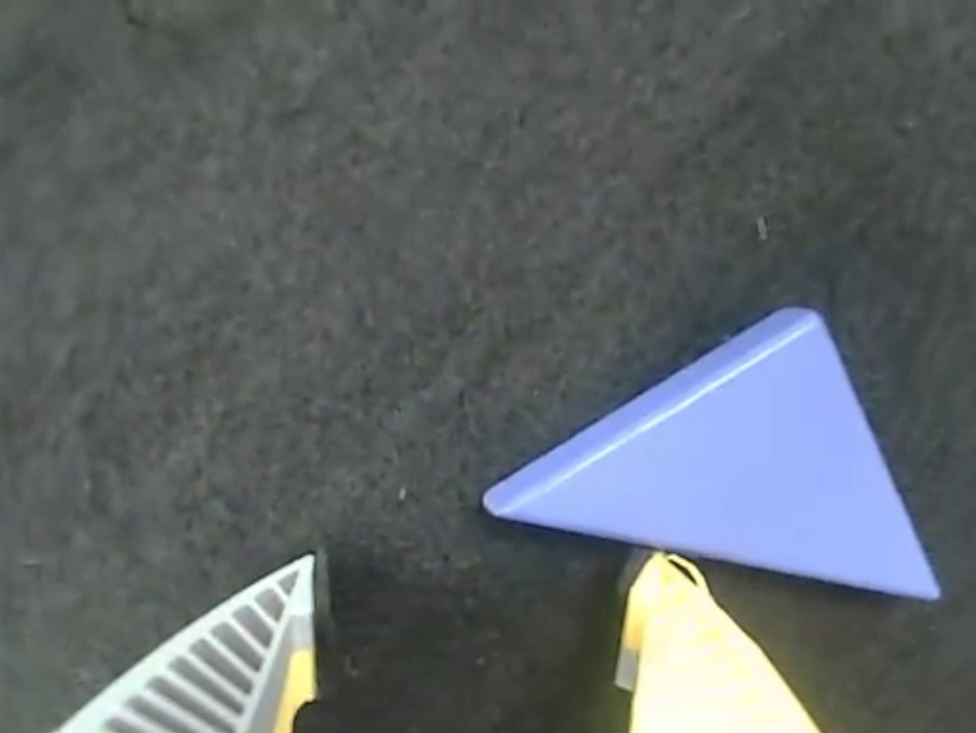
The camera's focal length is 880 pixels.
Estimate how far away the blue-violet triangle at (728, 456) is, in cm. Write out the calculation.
Physical span ≈ 3.2 cm
Endpoints: (709, 556), (754, 325)
Span in pixels = √((754 − 709)² + (556 − 325)²) = 235 px
Distance = focal length × physical span ÷ span in pixels = 880 × 3.2 ÷ 235 = 12.0 cm
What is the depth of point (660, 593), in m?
0.114
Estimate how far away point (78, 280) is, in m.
0.110
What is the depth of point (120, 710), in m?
0.094
